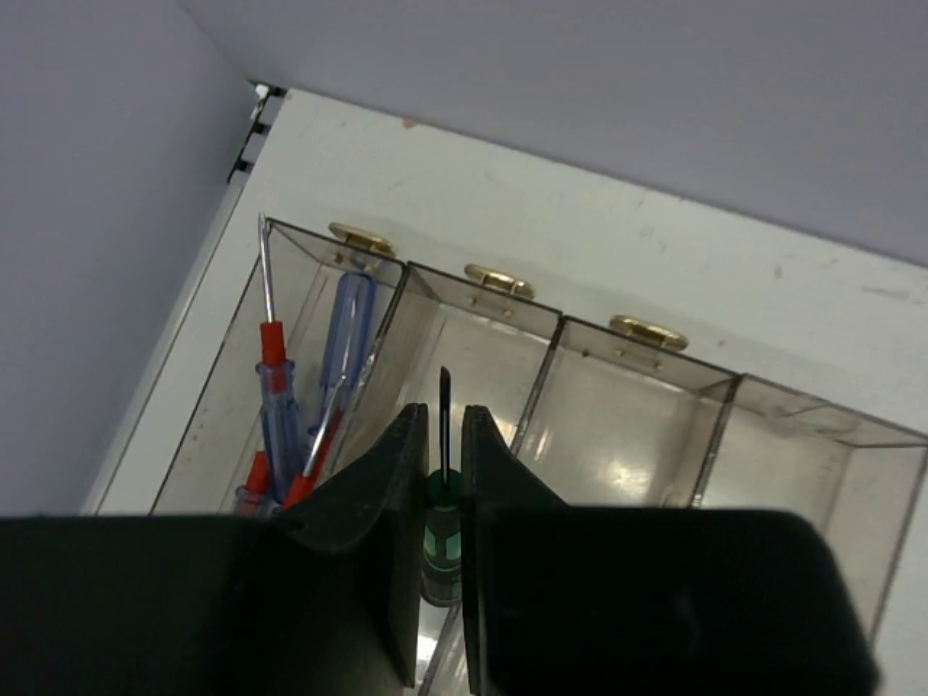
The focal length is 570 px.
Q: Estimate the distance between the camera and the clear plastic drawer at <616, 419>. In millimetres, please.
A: approx. 300 mm
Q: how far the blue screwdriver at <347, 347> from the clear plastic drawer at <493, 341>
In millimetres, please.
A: approx. 83 mm
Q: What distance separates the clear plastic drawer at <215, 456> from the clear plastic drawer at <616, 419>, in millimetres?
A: approx. 235 mm
